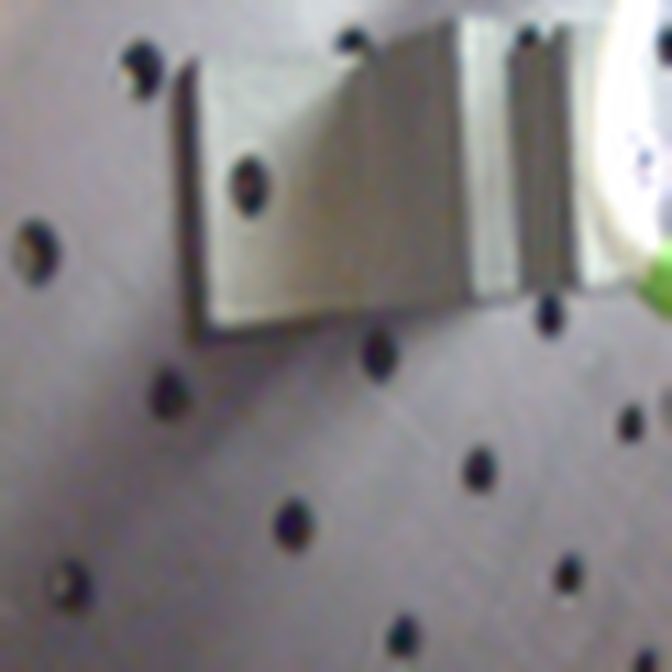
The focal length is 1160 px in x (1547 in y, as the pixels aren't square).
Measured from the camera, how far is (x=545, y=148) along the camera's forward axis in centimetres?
17.1

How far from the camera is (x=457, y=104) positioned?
0.155m

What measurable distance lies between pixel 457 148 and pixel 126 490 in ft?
0.190

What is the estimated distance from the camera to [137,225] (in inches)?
6.35

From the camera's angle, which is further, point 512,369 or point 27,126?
point 512,369

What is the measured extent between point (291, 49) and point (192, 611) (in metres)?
0.064

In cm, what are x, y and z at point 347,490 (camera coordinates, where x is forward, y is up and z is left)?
(17.8, -1.8, -0.2)

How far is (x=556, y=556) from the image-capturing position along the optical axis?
0.199 meters

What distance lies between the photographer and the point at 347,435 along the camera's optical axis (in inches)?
7.02

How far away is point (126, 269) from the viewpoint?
161mm

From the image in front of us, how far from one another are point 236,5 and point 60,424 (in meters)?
0.052

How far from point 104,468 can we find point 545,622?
8.2 centimetres

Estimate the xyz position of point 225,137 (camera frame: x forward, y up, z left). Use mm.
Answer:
(163, 21, 16)

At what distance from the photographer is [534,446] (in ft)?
0.645

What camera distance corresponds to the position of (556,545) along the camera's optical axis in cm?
19.9

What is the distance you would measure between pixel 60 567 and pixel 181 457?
0.021 metres

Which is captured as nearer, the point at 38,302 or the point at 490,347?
the point at 38,302

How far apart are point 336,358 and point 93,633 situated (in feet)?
0.159

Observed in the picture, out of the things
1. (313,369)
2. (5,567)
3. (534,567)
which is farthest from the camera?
(534,567)

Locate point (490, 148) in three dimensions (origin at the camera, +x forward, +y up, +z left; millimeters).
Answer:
(156, 19, -21)

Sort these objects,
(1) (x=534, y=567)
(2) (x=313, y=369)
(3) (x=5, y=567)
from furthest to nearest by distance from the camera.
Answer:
(1) (x=534, y=567) > (2) (x=313, y=369) > (3) (x=5, y=567)

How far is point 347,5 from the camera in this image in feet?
0.583

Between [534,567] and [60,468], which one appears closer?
[60,468]
